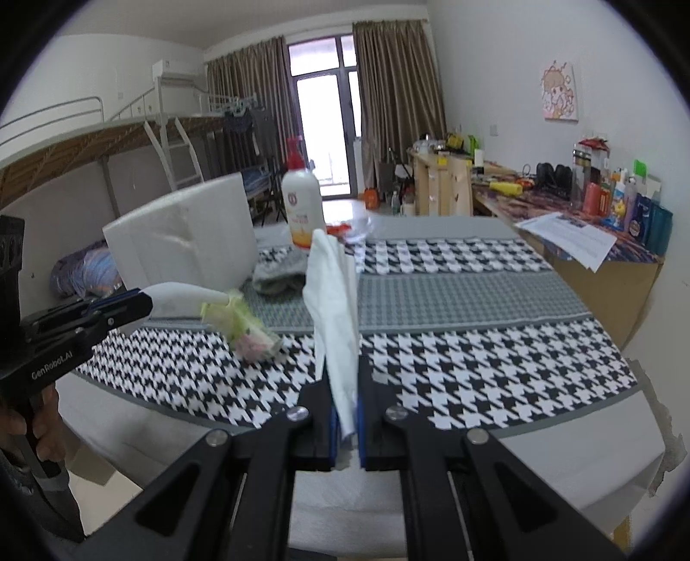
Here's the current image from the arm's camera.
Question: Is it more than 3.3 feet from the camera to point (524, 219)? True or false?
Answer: false

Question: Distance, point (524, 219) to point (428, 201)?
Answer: About 6.6 feet apart.

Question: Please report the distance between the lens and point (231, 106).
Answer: About 7.3 feet from the camera.

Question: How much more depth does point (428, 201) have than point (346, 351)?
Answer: Just about 7.4 feet.

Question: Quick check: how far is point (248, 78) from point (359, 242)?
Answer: roughly 13.0 feet

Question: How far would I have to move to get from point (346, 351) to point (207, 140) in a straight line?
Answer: Estimated: 14.3 feet.

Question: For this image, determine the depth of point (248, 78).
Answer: I'd estimate 8.6 feet.

